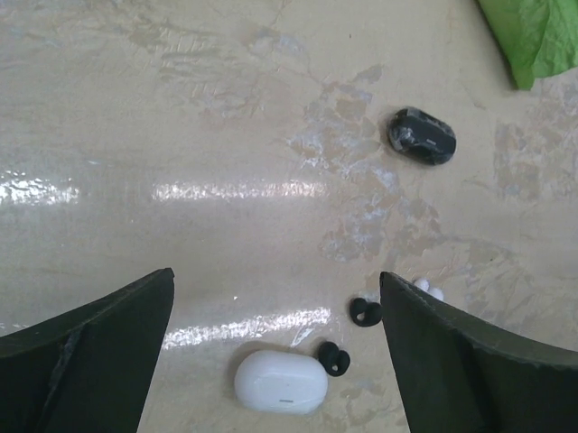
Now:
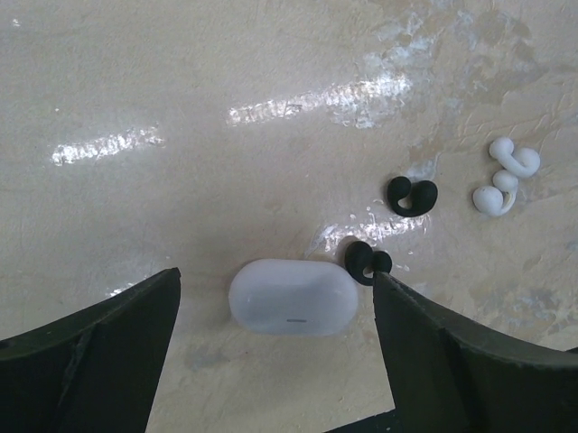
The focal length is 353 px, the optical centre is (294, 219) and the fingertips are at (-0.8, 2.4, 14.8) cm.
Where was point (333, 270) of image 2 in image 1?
[313, 362]
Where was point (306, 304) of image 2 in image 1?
[293, 388]
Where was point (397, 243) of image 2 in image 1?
[353, 345]
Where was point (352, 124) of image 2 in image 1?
[333, 258]
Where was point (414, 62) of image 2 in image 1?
[374, 223]
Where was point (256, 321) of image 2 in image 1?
[255, 399]
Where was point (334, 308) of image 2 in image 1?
[311, 393]
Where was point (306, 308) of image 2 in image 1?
[293, 391]
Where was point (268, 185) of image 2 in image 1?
[273, 293]
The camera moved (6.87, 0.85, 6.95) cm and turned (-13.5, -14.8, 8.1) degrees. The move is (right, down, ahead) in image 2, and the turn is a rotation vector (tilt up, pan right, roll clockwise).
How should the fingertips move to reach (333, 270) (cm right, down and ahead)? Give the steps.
Match in image 1: (313, 362)
Lens distortion: small
Corrected for the turn = (313, 362) rotated by (13.5, 14.8, -8.1) degrees = (418, 267)
Shift in x = 418 - 333 = 85 px
Pixels from centre = 418 - 294 = 124 px
Depth = (focal length · move right - pixels from centre · move ahead) / shift = (353 · 6.87 - 124 · 6.95) / 85 = (2425.11 - 861.8) / 85 = 1563.31 / 85 = 18.4 cm
Right of the camera = (x - centre x) · depth / focal length = (333 - 294) · 18.4 / 353 = 2.0 cm
Down from the camera = (y - centre y) · depth / focal length = (270 - 219) · 18.4 / 353 = 2.7 cm
Offset = (right, down, depth) - fingertips = (2.0, 2.7, 18.4) - (-0.8, 2.4, 14.8) = (2.8, 0.3, 3.6) cm
Is that point where the fingertips would close? no
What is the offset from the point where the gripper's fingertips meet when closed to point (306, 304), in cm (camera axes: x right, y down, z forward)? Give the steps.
Match in image 1: (293, 388)
Lens distortion: small
Corrected for the turn = (293, 388) rotated by (13.5, 14.8, -8.1) degrees = (400, 291)
Shift in x = 400 - 306 = 94 px
Pixels from centre = 400 - 294 = 106 px
Depth = (focal length · move right - pixels from centre · move ahead) / shift = (353 · 6.87 - 106 · 6.95) / 94 = (2425.11 - 736.7) / 94 = 1688.41 / 94 = 18.0 cm
Right of the camera = (x - centre x) · depth / focal length = (306 - 294) · 18.0 / 353 = 0.6 cm
Down from the camera = (y - centre y) · depth / focal length = (304 - 219) · 18.0 / 353 = 4.3 cm
Offset = (right, down, depth) - fingertips = (0.6, 4.3, 18.0) - (-0.8, 2.4, 14.8) = (1.4, 1.9, 3.2) cm
Is that point where the fingertips would close? no
